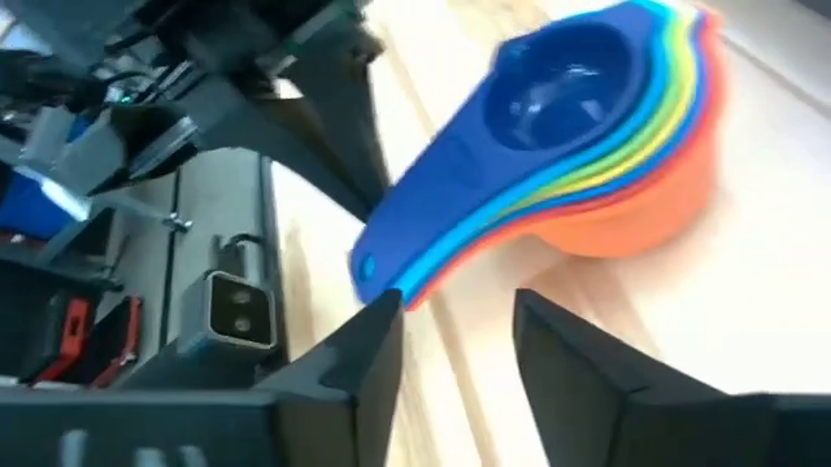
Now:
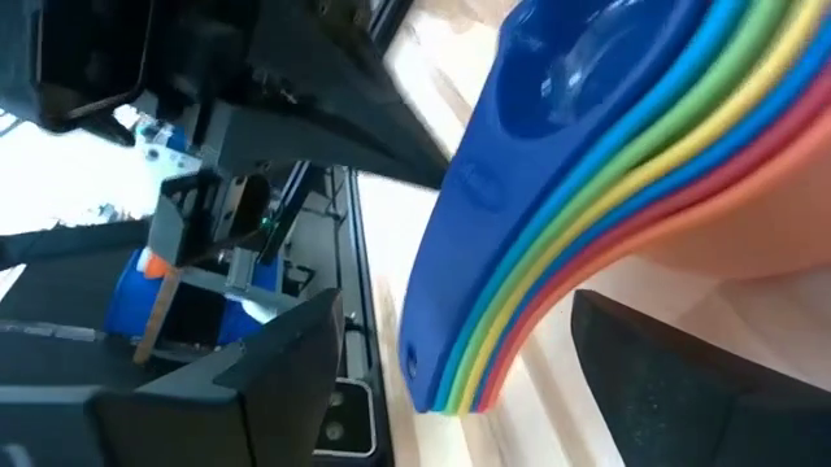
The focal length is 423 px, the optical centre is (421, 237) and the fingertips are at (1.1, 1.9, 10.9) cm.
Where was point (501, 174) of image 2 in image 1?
[481, 162]
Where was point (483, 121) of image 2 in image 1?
[470, 116]
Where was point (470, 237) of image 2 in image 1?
[446, 197]
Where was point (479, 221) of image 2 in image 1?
[457, 189]
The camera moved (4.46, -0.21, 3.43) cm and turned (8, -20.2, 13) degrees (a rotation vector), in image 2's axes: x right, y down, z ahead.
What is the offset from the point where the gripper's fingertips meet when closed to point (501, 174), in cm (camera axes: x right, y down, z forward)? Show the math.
In image 1: (481, 162)
Lens distortion: small
Without the rotation = (481, 162) rotated by (-8, 20.2, -13) degrees = (630, 186)
Shift in x = 630 - 501 = 129 px
Pixels from centre = 630 - 421 = 209 px
Depth = (focal length * move right - pixels from centre * move ahead) / shift = (423 * 4.46 - 209 * 3.43) / 129 = (1886.58 - 716.87) / 129 = 1169.71 / 129 = 9.1 cm
Right of the camera = (x - centre x) * depth / focal length = (501 - 421) * 9.1 / 423 = 1.7 cm
Down from the camera = (y - centre y) * depth / focal length = (174 - 237) * 9.1 / 423 = -1.4 cm
Offset = (right, down, depth) - fingertips = (1.7, -1.4, 9.1) - (1.1, 1.9, 10.9) = (0.6, -3.3, -1.8) cm
Would the fingertips close on that exact spot? no
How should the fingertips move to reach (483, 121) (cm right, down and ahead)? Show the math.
In image 1: (470, 116)
Lens distortion: small
Without the rotation = (470, 116) rotated by (-8, 20.2, -13) degrees = (604, 143)
Shift in x = 604 - 483 = 121 px
Pixels from centre = 604 - 421 = 183 px
Depth = (focal length * move right - pixels from centre * move ahead) / shift = (423 * 4.46 - 183 * 3.43) / 121 = (1886.58 - 627.69) / 121 = 1258.89 / 121 = 10.4 cm
Right of the camera = (x - centre x) * depth / focal length = (483 - 421) * 10.4 / 423 = 1.5 cm
Down from the camera = (y - centre y) * depth / focal length = (121 - 237) * 10.4 / 423 = -2.9 cm
Offset = (right, down, depth) - fingertips = (1.5, -2.9, 10.4) - (1.1, 1.9, 10.9) = (0.4, -4.8, -0.5) cm
Would the fingertips close on that exact spot? no
